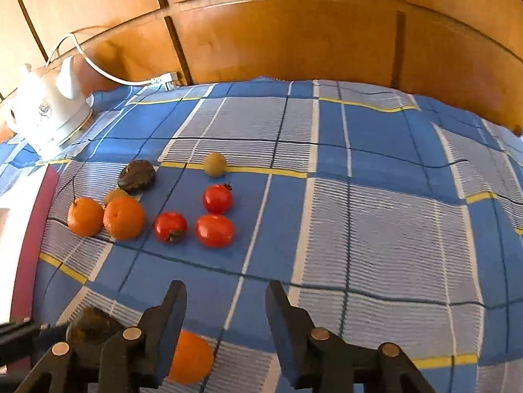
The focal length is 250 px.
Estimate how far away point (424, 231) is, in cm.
16.1
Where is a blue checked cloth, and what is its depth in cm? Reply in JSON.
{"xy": [397, 213], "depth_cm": 17.7}
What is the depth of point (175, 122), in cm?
32.5
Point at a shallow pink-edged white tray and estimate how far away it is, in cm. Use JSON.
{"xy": [14, 213], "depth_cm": 24.5}
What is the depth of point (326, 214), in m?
0.193
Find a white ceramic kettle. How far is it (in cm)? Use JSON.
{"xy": [49, 107], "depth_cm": 31.6}
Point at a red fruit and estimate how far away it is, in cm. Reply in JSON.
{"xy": [218, 197], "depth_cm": 20.5}
